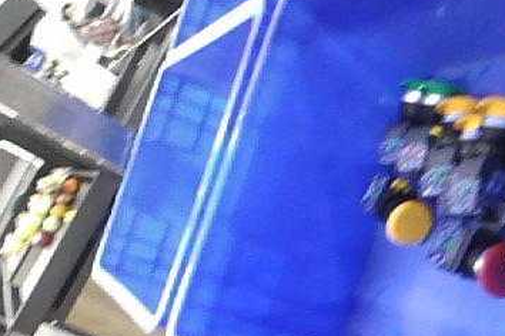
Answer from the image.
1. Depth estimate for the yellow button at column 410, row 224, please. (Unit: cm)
Roughly 54.9 cm from the viewpoint.
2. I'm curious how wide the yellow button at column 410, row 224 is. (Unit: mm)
I'd say 35 mm.
